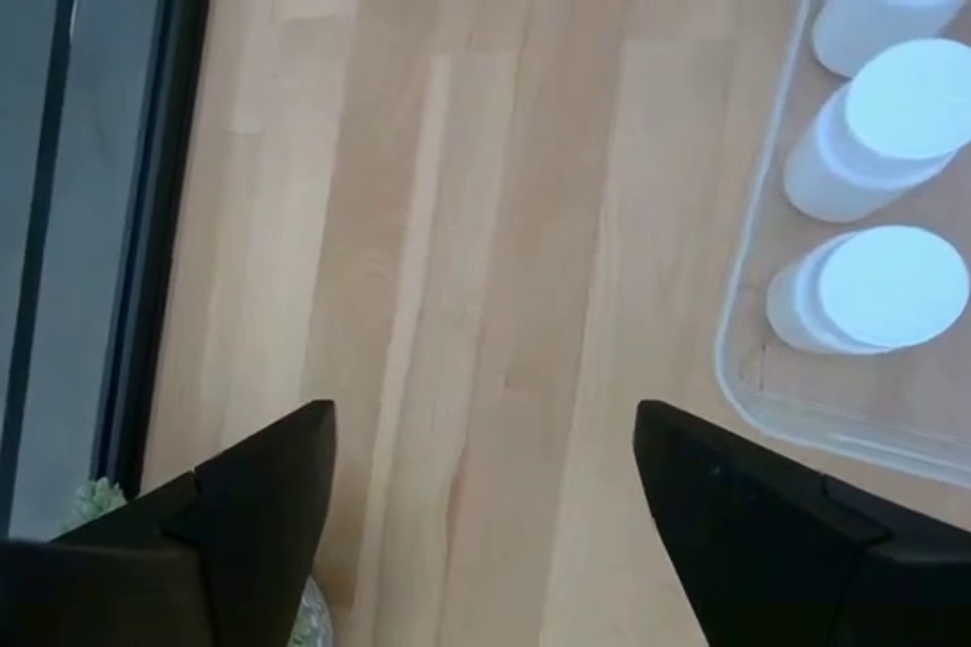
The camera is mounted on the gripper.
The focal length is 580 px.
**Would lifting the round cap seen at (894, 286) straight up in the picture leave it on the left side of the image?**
no

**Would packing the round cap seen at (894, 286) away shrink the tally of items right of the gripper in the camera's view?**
yes

